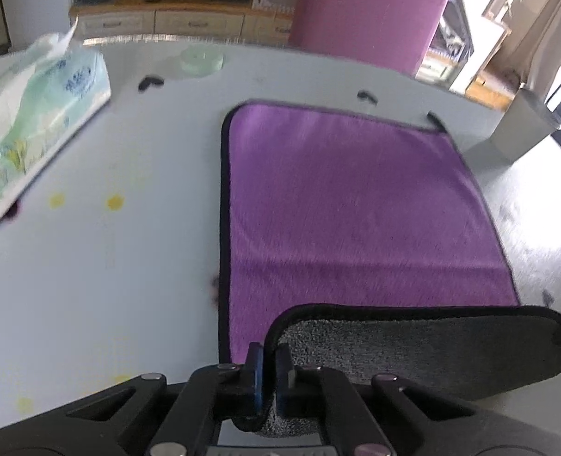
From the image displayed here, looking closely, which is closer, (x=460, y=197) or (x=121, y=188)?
(x=121, y=188)

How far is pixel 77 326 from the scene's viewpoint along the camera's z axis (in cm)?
19.2

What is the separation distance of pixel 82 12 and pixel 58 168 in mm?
1883

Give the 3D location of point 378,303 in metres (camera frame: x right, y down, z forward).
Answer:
(0.074, 0.056, 0.250)

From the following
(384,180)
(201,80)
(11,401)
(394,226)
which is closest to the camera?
(11,401)

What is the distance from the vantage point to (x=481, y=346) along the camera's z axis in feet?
0.634

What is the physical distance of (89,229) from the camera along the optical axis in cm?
23.1

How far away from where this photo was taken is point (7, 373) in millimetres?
159

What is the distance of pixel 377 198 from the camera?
308 millimetres

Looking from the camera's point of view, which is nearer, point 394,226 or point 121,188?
point 121,188

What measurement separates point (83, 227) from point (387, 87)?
0.415m

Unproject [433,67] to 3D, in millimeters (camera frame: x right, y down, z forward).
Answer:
(1048, -1136, 2034)

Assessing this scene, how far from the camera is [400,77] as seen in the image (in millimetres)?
474

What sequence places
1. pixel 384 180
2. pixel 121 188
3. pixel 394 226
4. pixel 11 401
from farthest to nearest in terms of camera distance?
1. pixel 384 180
2. pixel 394 226
3. pixel 121 188
4. pixel 11 401

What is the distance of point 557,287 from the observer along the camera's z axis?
32.8 cm

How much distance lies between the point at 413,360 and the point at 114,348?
184 millimetres

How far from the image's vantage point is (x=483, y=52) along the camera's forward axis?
184.1 centimetres

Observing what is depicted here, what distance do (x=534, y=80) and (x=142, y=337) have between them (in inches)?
123.22

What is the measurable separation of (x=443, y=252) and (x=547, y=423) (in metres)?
0.217

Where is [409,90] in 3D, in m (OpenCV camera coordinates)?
(0.189, -0.206, 0.456)

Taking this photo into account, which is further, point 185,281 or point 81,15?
point 81,15

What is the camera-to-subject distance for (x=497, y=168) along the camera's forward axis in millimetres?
415

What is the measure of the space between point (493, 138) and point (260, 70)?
1.156 ft
